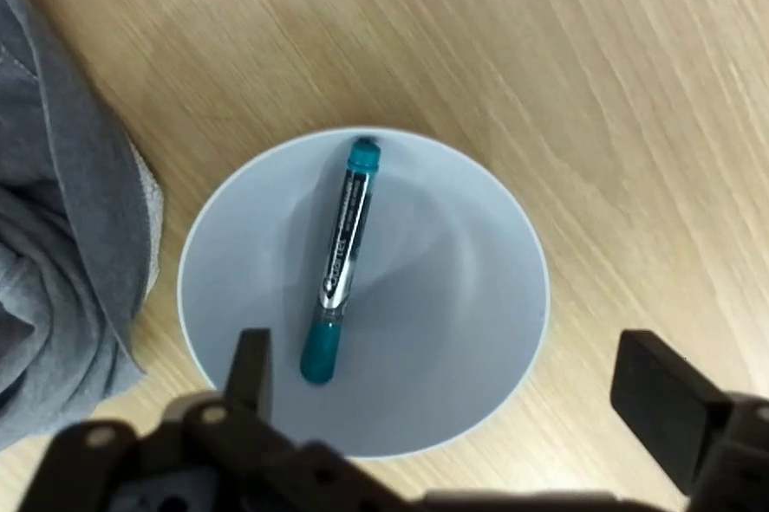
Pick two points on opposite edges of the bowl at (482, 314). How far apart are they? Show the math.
Physical span ≈ 17.3 cm
Edges: (217, 188), (515, 388)
Span in the image = √((515 - 217)² + (388 - 188)²) = 359 px
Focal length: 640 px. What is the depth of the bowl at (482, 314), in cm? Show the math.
Depth = focal length · physical span / span in the image = 640 · 17.3 / 359 = 30.8 cm
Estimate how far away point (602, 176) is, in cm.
32.5
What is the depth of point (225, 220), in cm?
29.3
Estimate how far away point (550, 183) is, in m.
0.328
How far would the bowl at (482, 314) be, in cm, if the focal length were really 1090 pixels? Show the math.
Depth = focal length · physical span / span in the image = 1090 · 17.3 / 359 = 52.5 cm
